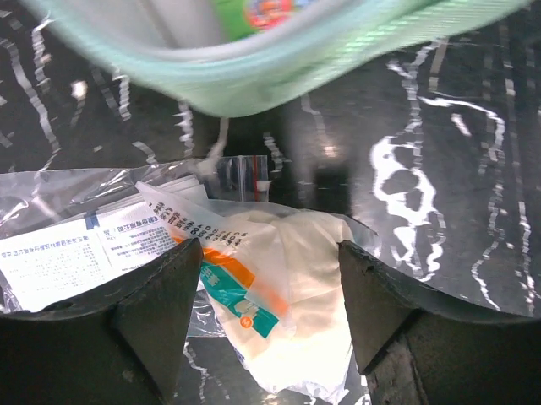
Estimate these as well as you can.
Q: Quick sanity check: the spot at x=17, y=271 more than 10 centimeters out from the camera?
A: yes
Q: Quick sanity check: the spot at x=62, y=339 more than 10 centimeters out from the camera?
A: no
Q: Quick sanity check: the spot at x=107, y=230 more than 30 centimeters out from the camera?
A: no
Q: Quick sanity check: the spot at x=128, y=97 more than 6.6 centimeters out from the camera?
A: yes
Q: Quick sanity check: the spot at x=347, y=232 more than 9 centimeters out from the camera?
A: yes
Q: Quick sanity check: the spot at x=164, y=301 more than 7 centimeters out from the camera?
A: yes
